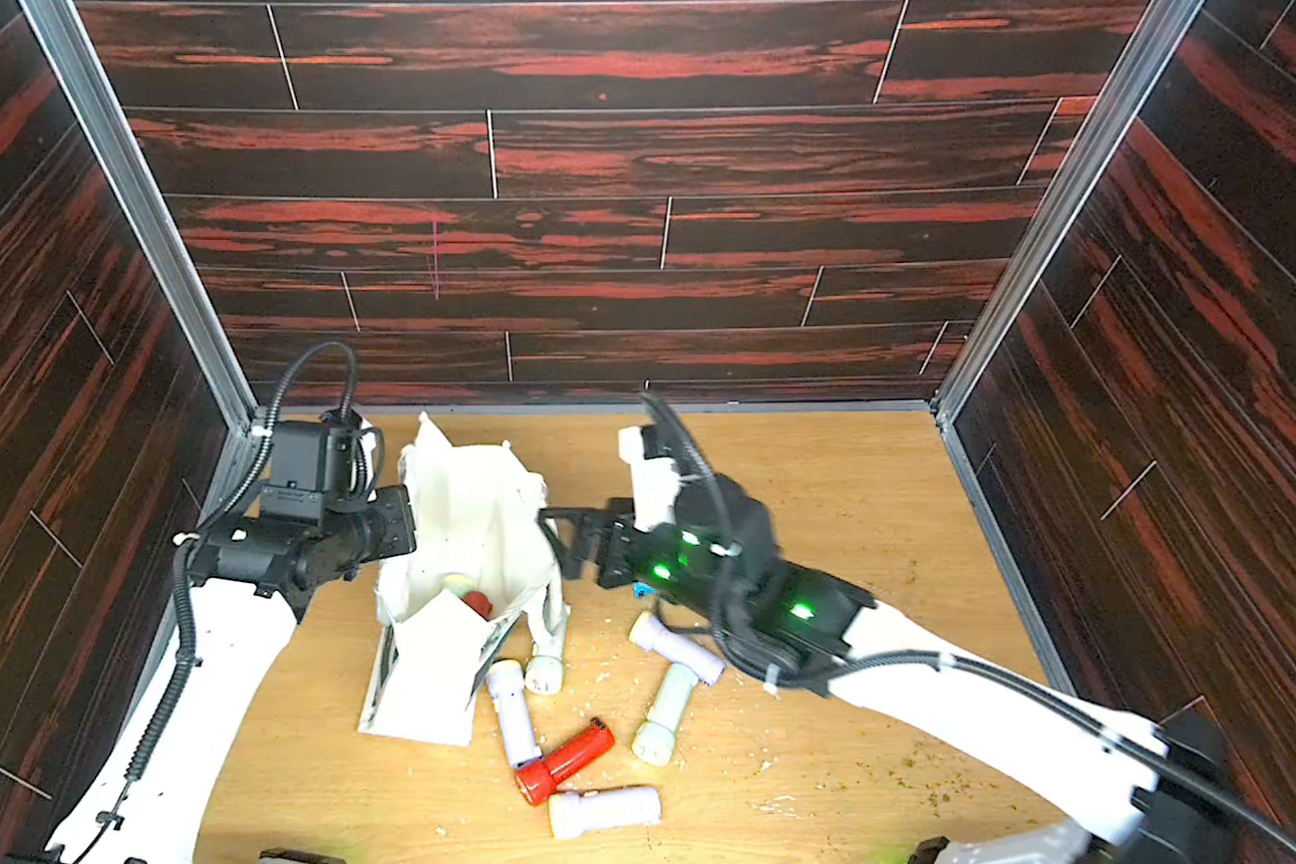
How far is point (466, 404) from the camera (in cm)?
123.9
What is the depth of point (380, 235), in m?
0.98
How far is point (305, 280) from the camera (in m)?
1.05
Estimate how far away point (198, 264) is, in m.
1.04
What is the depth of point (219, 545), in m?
0.52
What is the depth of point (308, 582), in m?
0.52
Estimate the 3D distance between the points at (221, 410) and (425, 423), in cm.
54.9
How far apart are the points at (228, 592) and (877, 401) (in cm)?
108.6
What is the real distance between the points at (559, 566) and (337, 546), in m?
0.19
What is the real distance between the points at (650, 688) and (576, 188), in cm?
63.8
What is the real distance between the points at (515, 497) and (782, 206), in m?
0.52
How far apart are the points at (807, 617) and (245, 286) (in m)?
0.91
